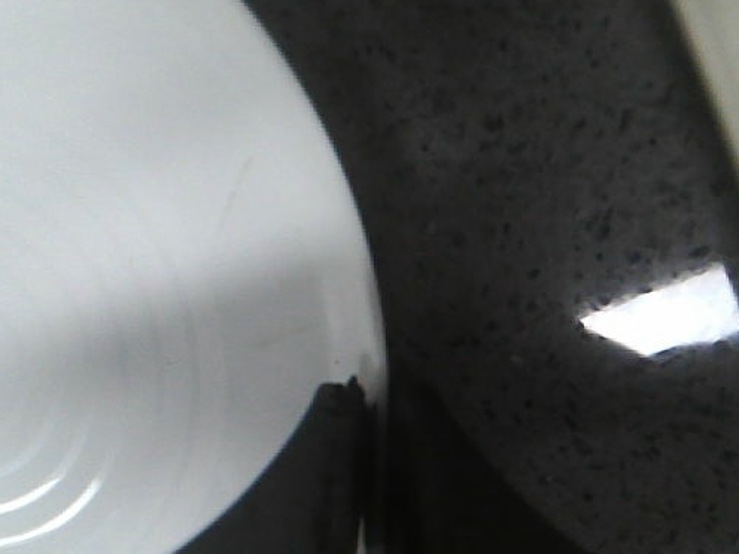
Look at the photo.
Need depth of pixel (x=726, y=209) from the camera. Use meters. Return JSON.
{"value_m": 0.119}
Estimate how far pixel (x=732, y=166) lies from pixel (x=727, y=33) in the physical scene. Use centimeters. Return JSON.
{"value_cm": 2.1}
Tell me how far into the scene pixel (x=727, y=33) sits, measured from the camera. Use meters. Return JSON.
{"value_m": 0.116}
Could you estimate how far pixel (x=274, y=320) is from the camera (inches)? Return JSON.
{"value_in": 5.4}
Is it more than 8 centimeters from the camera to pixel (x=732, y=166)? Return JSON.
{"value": true}
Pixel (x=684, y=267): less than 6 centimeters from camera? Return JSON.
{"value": false}
